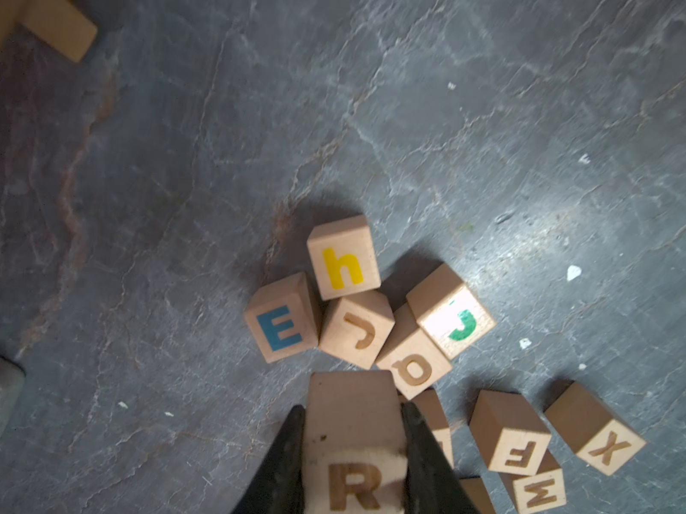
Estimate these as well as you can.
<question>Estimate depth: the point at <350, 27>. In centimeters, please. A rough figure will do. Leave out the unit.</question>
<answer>13</answer>
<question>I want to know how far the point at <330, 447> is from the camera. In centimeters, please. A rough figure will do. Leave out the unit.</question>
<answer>8</answer>
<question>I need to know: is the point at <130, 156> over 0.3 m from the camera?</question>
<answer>No</answer>
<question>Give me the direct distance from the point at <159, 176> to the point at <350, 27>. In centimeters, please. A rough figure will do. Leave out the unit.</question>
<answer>12</answer>
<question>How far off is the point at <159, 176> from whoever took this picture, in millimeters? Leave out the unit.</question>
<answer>153</answer>
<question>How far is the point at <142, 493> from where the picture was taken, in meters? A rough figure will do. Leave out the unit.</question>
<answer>0.21</answer>
